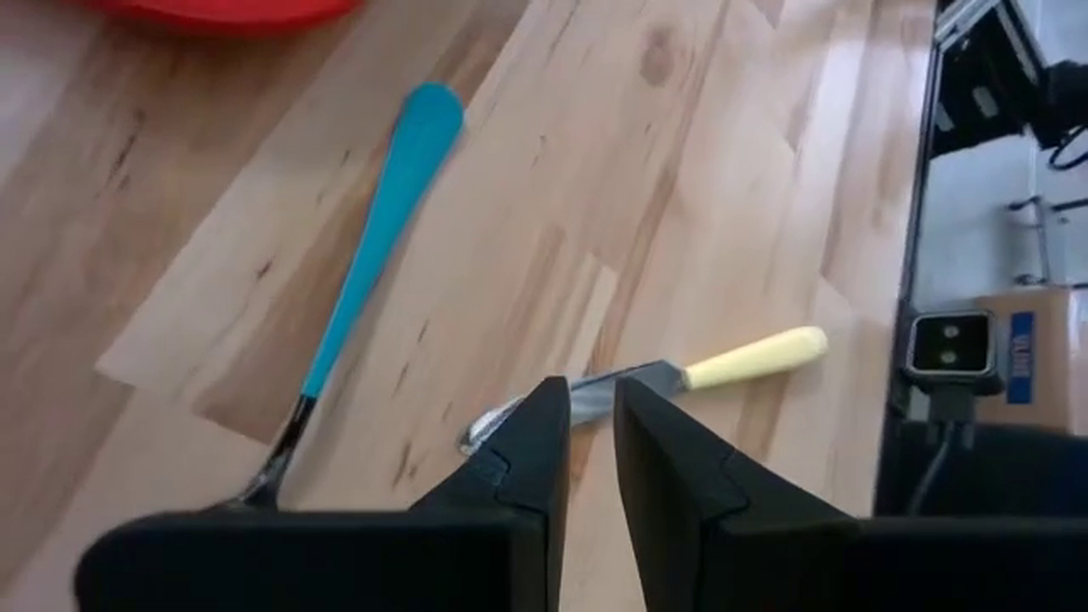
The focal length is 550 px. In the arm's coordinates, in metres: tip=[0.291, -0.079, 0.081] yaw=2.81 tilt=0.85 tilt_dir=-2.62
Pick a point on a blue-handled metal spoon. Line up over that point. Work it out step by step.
Blue-handled metal spoon: pixel (432, 113)
Going straight down, the gripper lands at: (426, 424)
Offset right in the picture: about -0.009 m
Offset up in the picture: about 0.102 m
Picture right, in the arm's axes = (cos(yaw), sin(yaw)) = (cos(2.81), sin(2.81)) = (-0.946, 0.326)
Picture up, in the arm's axes = (-sin(yaw), cos(yaw)) = (-0.326, -0.946)
Move = offset right * picture right + offset up * picture up = -0.009 * (-0.946, 0.326) + 0.102 * (-0.326, -0.946) = (-0.025, -0.099) m
New position = tip + move = (0.291, -0.079) + (-0.025, -0.099) = (0.266, -0.178) m
Length of the move = sqrt((-0.025)^2 + (-0.099)^2) = 0.102 m
Lined up before the move (within 0.02 m)? 0.102 >= 0.02, so no
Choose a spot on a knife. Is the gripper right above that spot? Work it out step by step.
Knife: pixel (794, 347)
Going straight down, the gripper lands at: (426, 424)
Offset right in the picture: about 0.184 m
Offset up in the picture: about 0.040 m
Picture right, in the arm's axes = (cos(yaw), sin(yaw)) = (cos(2.81), sin(2.81)) = (-0.946, 0.326)
Picture up, in the arm's axes = (-sin(yaw), cos(yaw)) = (-0.326, -0.946)
Move = offset right * picture right + offset up * picture up = 0.184 * (-0.946, 0.326) + 0.040 * (-0.326, -0.946) = (-0.187, 0.022) m
New position = tip + move = (0.291, -0.079) + (-0.187, 0.022) = (0.104, -0.057) m
Length of the move = sqrt((-0.187)^2 + 0.022^2) = 0.188 m
Lined up (within 0.02 m)? 0.188 >= 0.02, so no
